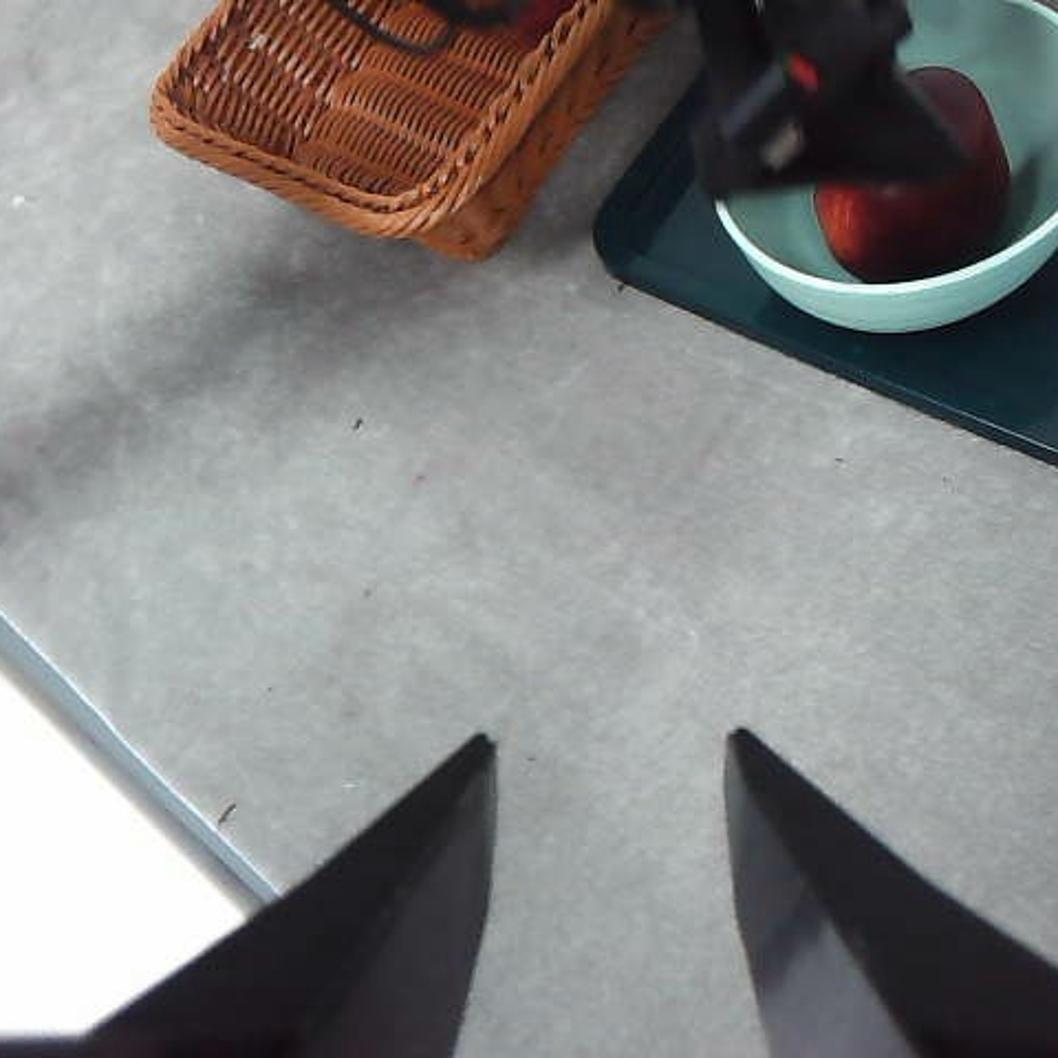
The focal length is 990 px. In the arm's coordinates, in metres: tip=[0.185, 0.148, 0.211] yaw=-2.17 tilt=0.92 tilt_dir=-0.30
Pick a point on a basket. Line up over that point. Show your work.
Basket: at (375, 131)
Spot straight below the gripper: (844, 930)
Gap right in the picture ≈ -0.175 m
Gap up in the picture ≈ 0.350 m
Picture right, in the arm's axes = (cos(yaw), sin(yaw)) = (cos(-2.17), sin(-2.17)) = (-0.564, -0.826)
Picture up, in the arm's axes = (-sin(yaw), cos(yaw)) = (0.826, -0.564)
Move = gap right × picture right + gap up × picture up = -0.175 × (-0.564, -0.826) + 0.350 × (0.826, -0.564) = (0.388, -0.053) m
Goal = tip + move = (0.185, 0.148) + (0.388, -0.053) = (0.573, 0.095) m
Distance to move = √(0.388² + (-0.053)²) = 0.392 m
Already lined up (within 0.02 m)? 0.392 ≥ 0.02, so no
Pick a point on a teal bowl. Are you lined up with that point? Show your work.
Teal bowl: at (1037, 67)
Spot straight below the gripper: (844, 930)
Gap right in the picture ≈ 0.096 m
Gap up in the picture ≈ 0.250 m
Picture right, in the arm's axes = (cos(yaw), sin(yaw)) = (cos(-2.17), sin(-2.17)) = (-0.564, -0.826)
Picture up, in the arm's axes = (-sin(yaw), cos(yaw)) = (0.826, -0.564)
Move = gap right × picture right + gap up × picture up = 0.096 × (-0.564, -0.826) + 0.250 × (0.826, -0.564) = (0.152, -0.220) m
Goal = tip + move = (0.185, 0.148) + (0.152, -0.220) = (0.337, -0.072) m
Distance to move = √(0.152² + (-0.220)²) = 0.267 m
Lined up (within 0.02 m)? 0.267 ≥ 0.02, so no
